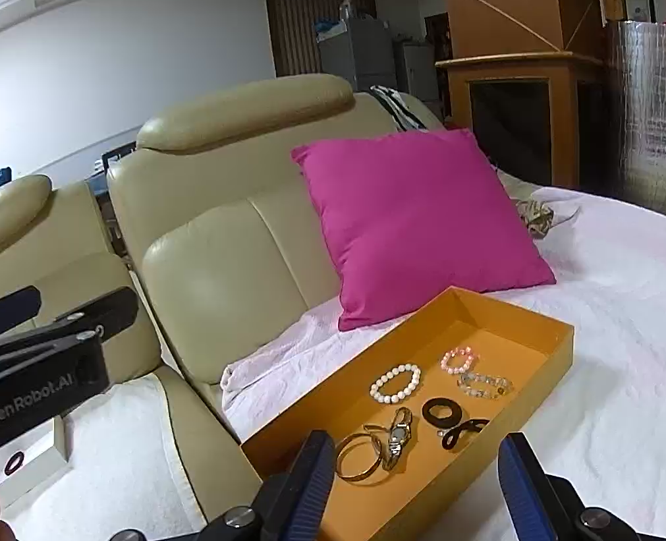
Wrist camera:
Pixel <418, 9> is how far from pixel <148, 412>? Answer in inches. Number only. 230.3
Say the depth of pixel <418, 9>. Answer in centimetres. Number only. 473.1
